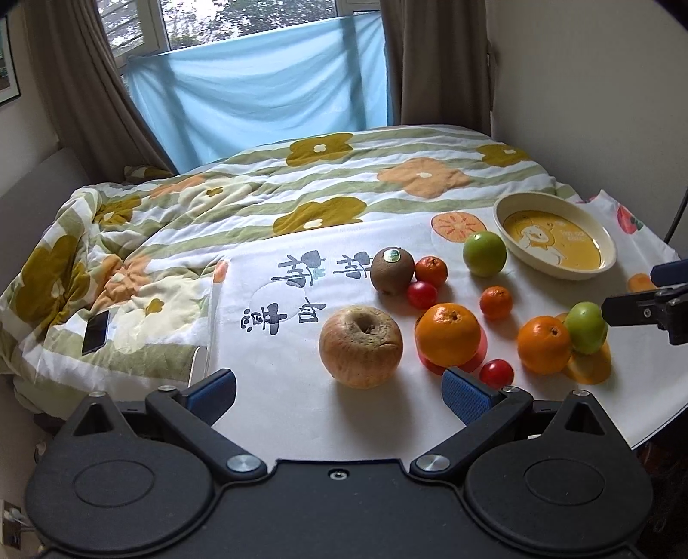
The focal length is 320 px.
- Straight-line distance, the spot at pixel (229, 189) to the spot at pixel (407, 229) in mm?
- Somewhere around 796 mm.
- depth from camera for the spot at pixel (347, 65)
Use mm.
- The camera is 1290 mm from the spot at pixel (347, 65).
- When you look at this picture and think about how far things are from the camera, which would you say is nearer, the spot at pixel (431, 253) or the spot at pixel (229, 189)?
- The spot at pixel (431, 253), it seems.
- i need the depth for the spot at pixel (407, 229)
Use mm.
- Depth: 446 mm.
